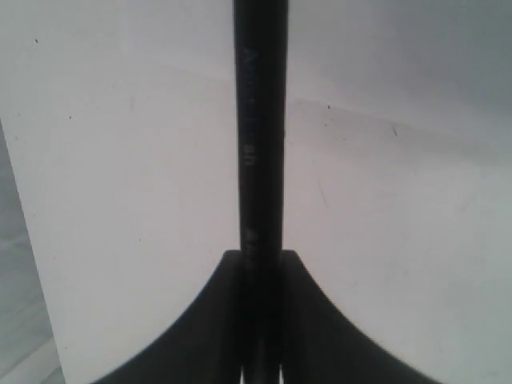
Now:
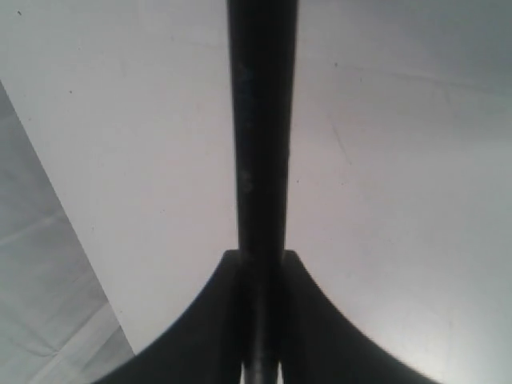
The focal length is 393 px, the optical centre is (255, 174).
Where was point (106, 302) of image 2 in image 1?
[51, 337]
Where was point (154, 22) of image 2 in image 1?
[171, 72]
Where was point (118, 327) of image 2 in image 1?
[58, 368]
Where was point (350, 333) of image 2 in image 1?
on the gripper
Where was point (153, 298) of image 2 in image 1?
[107, 335]
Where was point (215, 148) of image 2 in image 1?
[206, 187]
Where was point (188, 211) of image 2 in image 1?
[167, 245]
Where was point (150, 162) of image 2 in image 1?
[139, 193]
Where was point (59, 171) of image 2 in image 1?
[37, 194]
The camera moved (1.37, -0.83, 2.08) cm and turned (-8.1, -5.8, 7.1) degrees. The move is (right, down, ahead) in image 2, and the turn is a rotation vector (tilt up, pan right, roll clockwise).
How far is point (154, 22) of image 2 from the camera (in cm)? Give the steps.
In image 1: (171, 72)
Lens distortion: small
Without the rotation = (171, 72) rotated by (8.1, 5.8, -7.1) degrees = (193, 22)
Disparity in x = 193 - 154 = 39 px
Pixels from centre = 193 - 255 = -62 px
Depth = (focal length · move right - pixels from centre · move ahead) / disparity = (393 · 1.37 - (-62) · 2.08) / 39 = (538.41 - (-128.96)) / 39 = 667.37 / 39 = 17.1 cm
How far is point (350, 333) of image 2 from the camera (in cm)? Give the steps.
In image 1: it moves with the camera, so can't triangulate
Depth ≈ 7.5 cm
